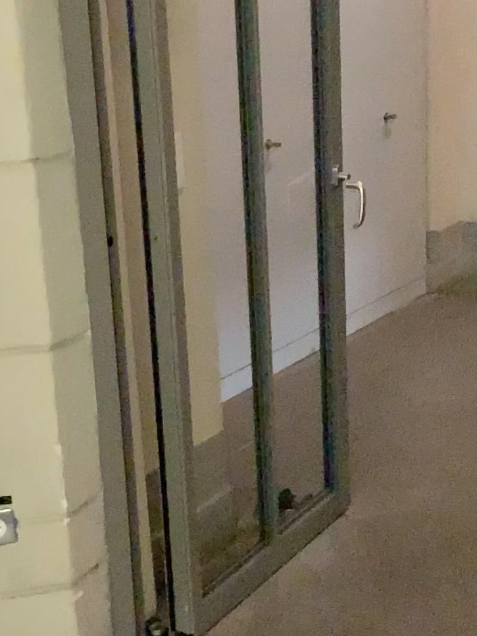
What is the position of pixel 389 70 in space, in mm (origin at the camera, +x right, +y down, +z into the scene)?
(708, -1159, 4892)

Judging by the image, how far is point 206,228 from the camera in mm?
2848

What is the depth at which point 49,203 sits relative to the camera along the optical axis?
2.22 metres

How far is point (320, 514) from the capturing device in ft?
10.4

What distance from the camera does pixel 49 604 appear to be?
8.02 feet

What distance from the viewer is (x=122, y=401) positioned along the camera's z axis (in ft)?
8.09

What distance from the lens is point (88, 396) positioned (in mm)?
2390

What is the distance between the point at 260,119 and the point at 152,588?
145 cm

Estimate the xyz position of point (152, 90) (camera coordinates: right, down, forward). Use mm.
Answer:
(-186, -493, 2264)

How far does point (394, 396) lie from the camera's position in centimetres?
413

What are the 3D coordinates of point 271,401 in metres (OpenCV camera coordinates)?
(0.09, 0.23, 2.87)

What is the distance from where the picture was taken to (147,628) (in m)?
2.58

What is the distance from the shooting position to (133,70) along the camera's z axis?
2228 millimetres
